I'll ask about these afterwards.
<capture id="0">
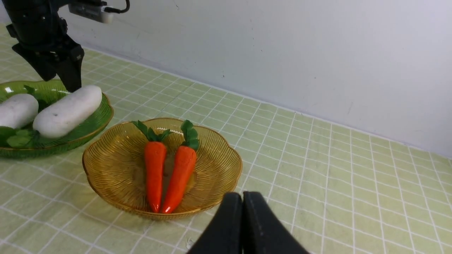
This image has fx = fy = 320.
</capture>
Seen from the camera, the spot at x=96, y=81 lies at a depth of 796 millimetres.
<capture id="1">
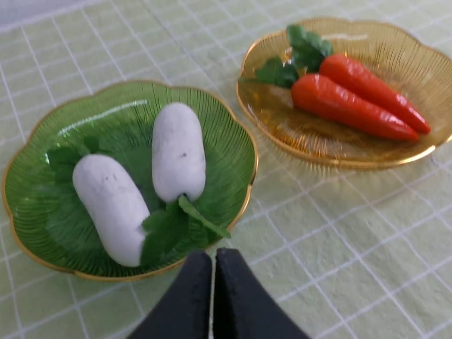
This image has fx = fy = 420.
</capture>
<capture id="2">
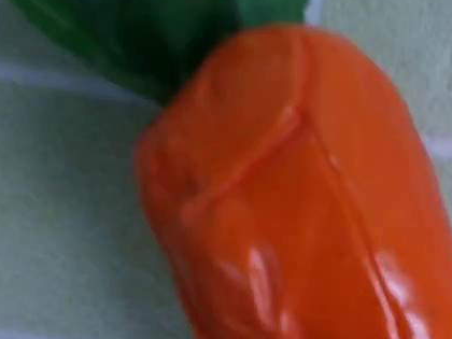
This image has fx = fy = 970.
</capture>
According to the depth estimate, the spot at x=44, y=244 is 157 millimetres from the camera.
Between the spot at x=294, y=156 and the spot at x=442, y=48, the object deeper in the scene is the spot at x=442, y=48.
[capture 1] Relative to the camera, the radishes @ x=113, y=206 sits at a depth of 363 millimetres.
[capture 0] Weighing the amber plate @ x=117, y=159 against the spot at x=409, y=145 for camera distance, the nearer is the amber plate @ x=117, y=159.
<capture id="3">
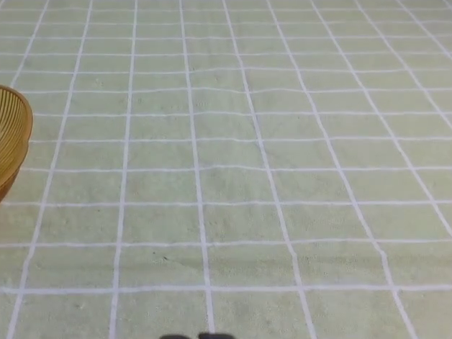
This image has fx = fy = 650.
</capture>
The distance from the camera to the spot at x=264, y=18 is 706 millimetres.
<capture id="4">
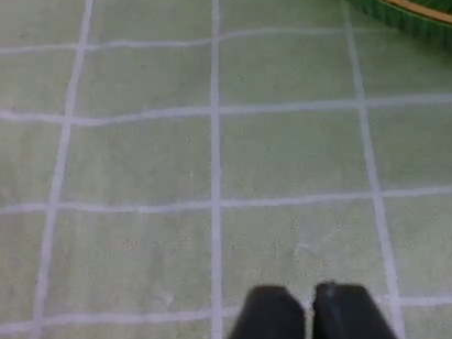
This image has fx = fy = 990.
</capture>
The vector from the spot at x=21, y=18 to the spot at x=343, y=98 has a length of 126 millimetres.
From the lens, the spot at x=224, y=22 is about 358 millimetres away.
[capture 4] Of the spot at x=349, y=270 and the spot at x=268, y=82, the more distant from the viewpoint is the spot at x=268, y=82.
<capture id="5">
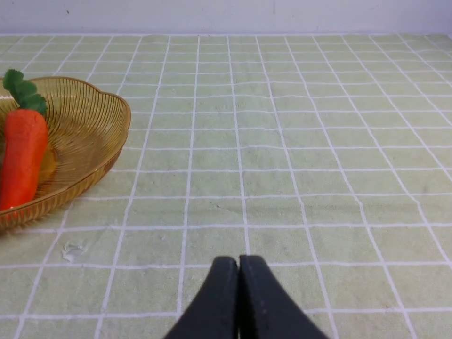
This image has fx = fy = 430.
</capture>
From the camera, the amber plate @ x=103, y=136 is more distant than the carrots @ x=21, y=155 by 64 millimetres.
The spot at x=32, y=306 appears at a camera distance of 275 millimetres.
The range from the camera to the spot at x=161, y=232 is 334 millimetres.
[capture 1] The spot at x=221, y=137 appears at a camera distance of 465 millimetres.
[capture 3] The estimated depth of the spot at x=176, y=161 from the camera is 451 millimetres.
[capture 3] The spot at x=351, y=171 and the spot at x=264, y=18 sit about 304 millimetres from each other.
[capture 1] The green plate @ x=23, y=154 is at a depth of 429 millimetres.
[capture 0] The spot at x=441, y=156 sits 808 millimetres from the camera.
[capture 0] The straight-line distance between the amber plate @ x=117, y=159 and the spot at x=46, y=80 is 173 millimetres.
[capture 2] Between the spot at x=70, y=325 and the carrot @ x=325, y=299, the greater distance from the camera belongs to the spot at x=70, y=325.
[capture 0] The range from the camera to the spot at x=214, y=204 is 476 millimetres.
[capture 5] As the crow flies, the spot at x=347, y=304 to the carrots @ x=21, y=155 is 289 millimetres.
